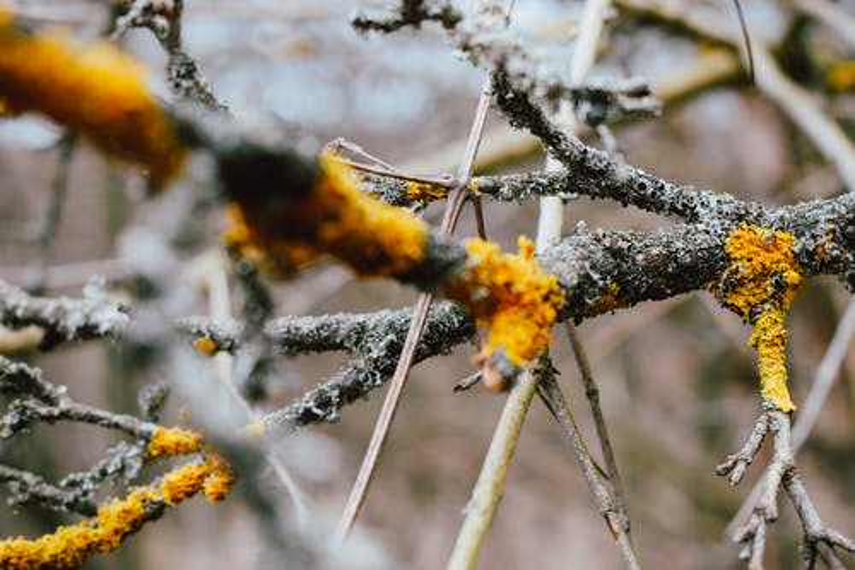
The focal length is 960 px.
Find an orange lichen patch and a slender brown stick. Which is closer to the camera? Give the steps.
Orange lichen patch: at (330, 228), depth ≈ 21.8 cm
Slender brown stick: at (601, 427), depth ≈ 34.6 cm
Compare the depths: 21.8 < 34.6
Closer: orange lichen patch
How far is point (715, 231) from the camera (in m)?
0.308
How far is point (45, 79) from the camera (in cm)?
20.4
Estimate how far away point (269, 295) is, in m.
0.229
